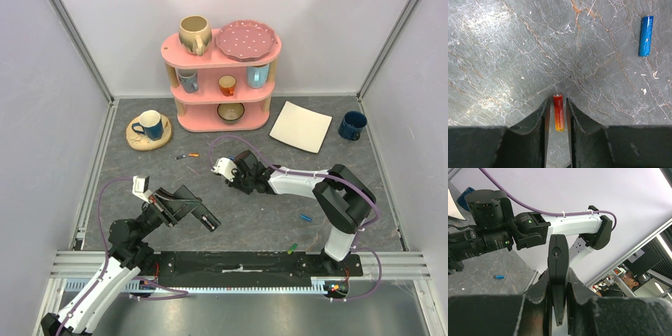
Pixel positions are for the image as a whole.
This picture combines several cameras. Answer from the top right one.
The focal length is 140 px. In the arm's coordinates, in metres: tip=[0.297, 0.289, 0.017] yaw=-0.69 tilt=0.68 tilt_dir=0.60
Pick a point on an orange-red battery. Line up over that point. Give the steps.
Orange-red battery: pixel (558, 111)
Going straight down, the gripper lands at: (557, 101)
Gap right in the picture ≈ 0.000 m
Gap up in the picture ≈ -0.011 m
Picture right, in the arm's axes = (cos(yaw), sin(yaw)) = (cos(-0.69), sin(-0.69)) = (0.771, -0.637)
Picture up, in the arm's axes = (-sin(yaw), cos(yaw)) = (0.637, 0.771)
Move = gap right · picture right + gap up · picture up = 0.000 · (0.771, -0.637) + (-0.011) · (0.637, 0.771) = (-0.007, -0.008) m
Goal = tip + move = (0.297, 0.289) + (-0.007, -0.008) = (0.290, 0.281) m
Distance to move = √((-0.007)² + (-0.008)²) = 0.011 m
Lined up before the move (within 0.02 m)? 0.011 < 0.02, so yes
